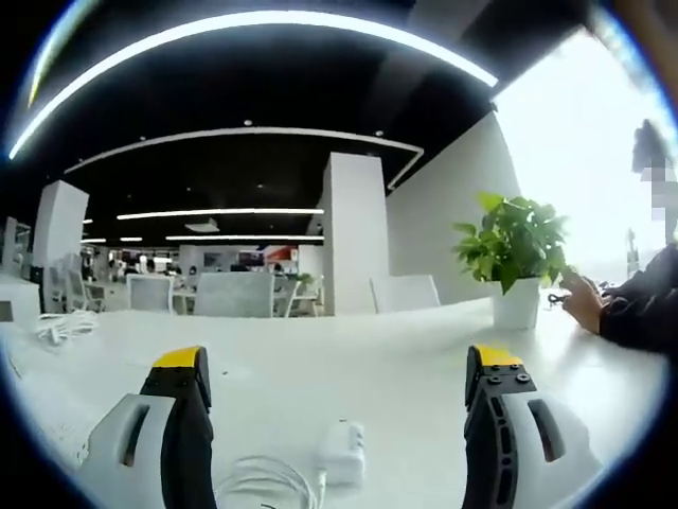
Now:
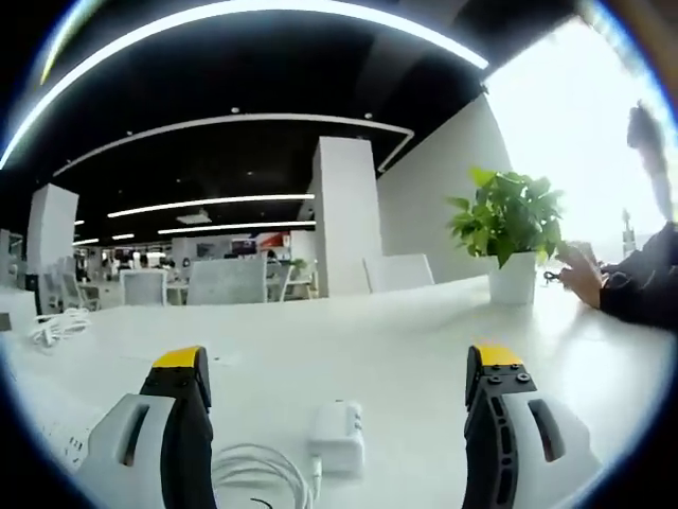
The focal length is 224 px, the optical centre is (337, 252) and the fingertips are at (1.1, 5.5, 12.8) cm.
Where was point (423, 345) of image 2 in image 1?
[426, 368]
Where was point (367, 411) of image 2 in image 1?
[368, 431]
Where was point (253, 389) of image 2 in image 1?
[260, 404]
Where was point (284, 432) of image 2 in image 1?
[289, 446]
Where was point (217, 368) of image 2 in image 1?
[224, 381]
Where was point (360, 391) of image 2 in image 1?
[364, 412]
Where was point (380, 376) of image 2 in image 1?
[383, 398]
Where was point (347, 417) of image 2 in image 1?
[350, 436]
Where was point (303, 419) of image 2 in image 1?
[307, 435]
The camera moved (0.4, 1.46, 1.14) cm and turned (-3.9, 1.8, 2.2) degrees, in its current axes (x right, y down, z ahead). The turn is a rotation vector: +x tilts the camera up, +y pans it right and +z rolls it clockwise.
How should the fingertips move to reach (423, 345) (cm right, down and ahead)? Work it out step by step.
In image 1: (426, 368)
Lens distortion: too large to triangulate
Estimated depth: about 31.6 cm
Right of the camera: about 13.5 cm
Down from the camera: about 14.6 cm
Offset = (right, down, depth) - fingertips = (13.5, 14.6, 31.6) - (1.1, 5.5, 12.8) = (12.4, 9.1, 18.8) cm
If I closed now, would that point be between the fingertips? no
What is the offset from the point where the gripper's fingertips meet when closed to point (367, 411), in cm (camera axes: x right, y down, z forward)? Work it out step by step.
In image 1: (368, 431)
Lens distortion: too large to triangulate
Estimated depth: about 16.7 cm
Right of the camera: about 2.7 cm
Down from the camera: about 14.6 cm
Offset = (right, down, depth) - fingertips = (2.7, 14.6, 16.7) - (1.1, 5.5, 12.8) = (1.6, 9.1, 3.9) cm
If I closed now, would that point be between the fingertips? no
